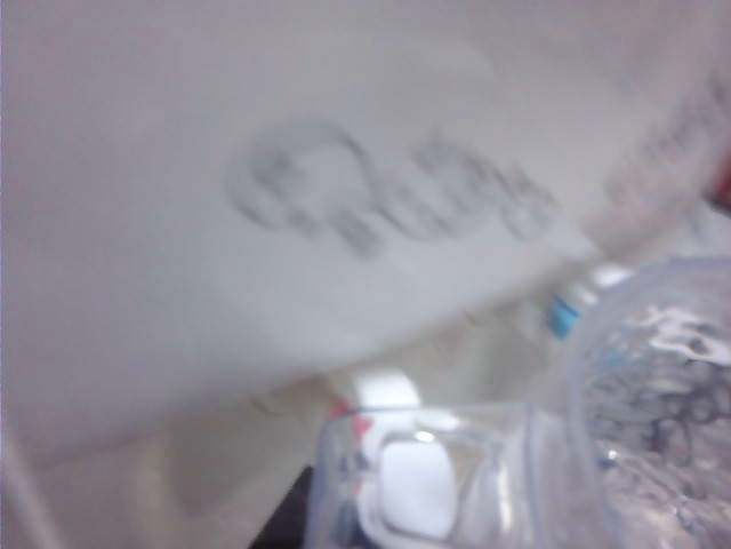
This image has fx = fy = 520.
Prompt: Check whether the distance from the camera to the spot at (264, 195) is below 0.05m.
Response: No

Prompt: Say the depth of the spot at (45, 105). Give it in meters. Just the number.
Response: 0.060

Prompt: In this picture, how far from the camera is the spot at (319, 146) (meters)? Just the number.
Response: 0.084

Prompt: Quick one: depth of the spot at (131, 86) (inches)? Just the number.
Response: 2.5

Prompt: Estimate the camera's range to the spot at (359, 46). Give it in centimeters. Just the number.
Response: 7.7

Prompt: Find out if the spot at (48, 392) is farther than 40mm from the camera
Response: Yes

